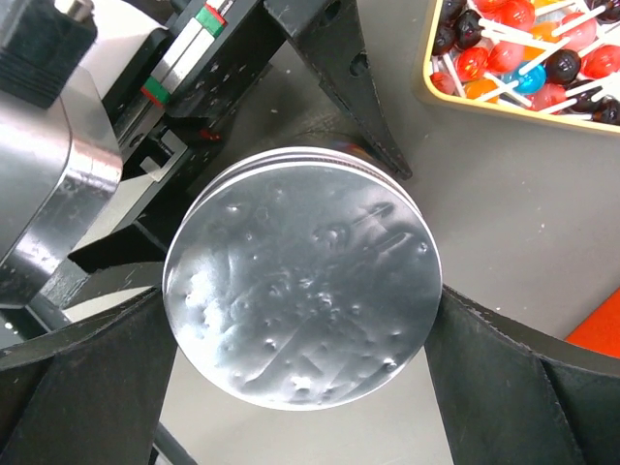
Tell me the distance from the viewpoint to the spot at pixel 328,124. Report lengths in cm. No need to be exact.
20 cm
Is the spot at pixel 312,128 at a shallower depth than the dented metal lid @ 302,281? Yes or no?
No
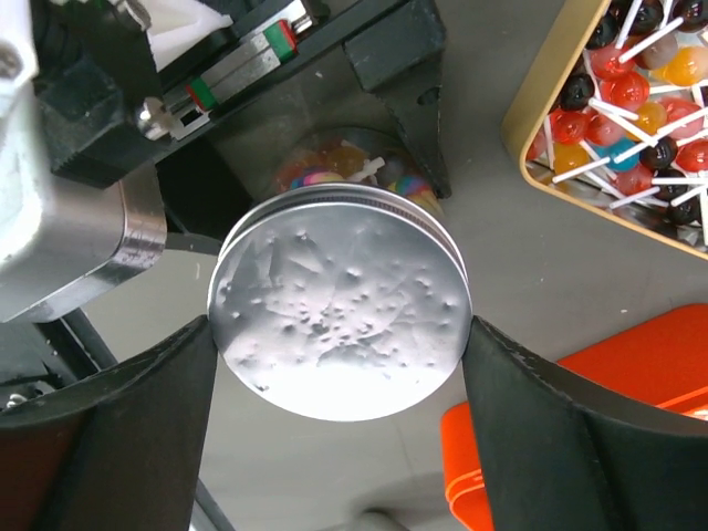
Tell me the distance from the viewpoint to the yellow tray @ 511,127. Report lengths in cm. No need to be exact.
18 cm
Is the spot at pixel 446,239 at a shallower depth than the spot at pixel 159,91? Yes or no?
No
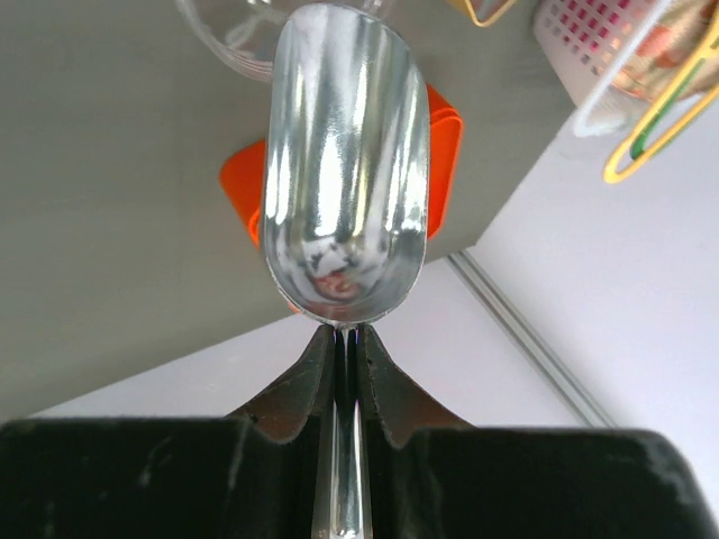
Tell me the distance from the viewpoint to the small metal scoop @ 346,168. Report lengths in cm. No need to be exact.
13 cm
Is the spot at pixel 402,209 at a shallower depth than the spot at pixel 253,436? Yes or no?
No
